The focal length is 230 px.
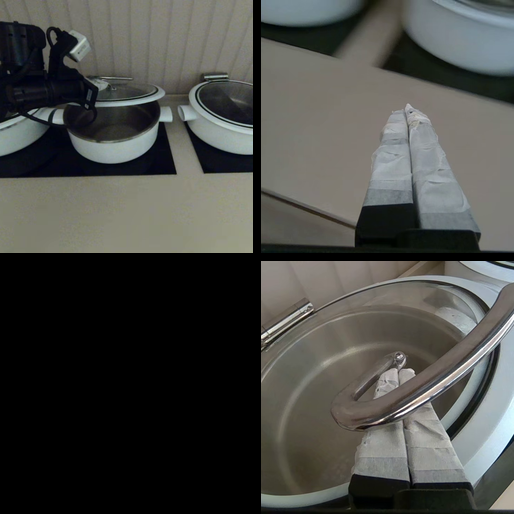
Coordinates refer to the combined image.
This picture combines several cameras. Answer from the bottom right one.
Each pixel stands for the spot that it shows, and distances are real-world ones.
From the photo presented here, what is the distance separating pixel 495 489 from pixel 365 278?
46.0cm

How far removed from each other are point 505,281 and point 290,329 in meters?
0.348

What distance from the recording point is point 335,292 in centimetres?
46.8

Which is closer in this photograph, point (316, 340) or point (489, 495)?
point (489, 495)

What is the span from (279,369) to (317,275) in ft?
0.675

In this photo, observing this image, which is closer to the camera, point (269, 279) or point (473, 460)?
point (473, 460)

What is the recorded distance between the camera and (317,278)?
0.429 metres

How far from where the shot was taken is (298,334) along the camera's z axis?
0.356 metres

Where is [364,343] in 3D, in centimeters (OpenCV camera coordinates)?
(-3.9, -7.5, 39.5)

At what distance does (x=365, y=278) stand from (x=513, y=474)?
455 millimetres

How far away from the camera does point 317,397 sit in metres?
0.374

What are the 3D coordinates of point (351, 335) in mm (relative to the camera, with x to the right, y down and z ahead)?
(-61, -87, 386)

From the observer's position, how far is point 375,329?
373 millimetres

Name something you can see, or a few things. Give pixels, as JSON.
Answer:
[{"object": "lid", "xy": [294, 401]}, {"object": "curved steel handle", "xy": [435, 366]}]

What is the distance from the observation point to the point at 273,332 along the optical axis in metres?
0.354

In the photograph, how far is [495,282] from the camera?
37.6cm

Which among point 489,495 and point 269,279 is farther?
point 269,279

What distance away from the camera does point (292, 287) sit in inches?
16.13
